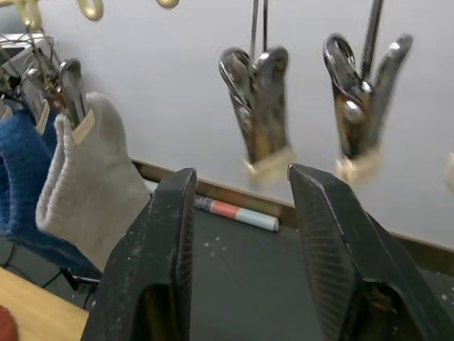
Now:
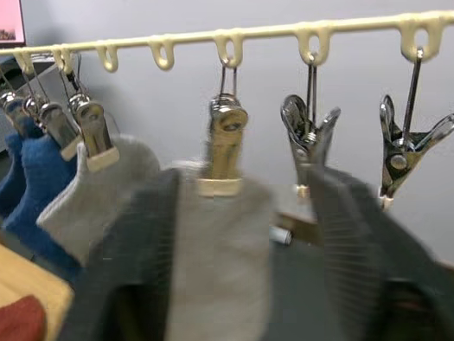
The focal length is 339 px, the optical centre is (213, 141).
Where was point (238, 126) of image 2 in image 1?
moved
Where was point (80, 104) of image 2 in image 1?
moved
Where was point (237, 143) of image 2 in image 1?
moved
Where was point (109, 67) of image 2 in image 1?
moved
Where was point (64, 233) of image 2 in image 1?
moved
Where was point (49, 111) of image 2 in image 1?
moved
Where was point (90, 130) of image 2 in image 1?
moved
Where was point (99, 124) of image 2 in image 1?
moved
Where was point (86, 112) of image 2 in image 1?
moved
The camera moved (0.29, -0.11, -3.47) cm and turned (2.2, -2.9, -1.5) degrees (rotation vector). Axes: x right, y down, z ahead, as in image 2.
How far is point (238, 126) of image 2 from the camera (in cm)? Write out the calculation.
Match in image 1: it moved, so can't triangulate
Estimated depth ≈ 16.2 cm
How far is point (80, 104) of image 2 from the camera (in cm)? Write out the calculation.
Match in image 1: it moved, so can't triangulate
Estimated depth ≈ 20.8 cm
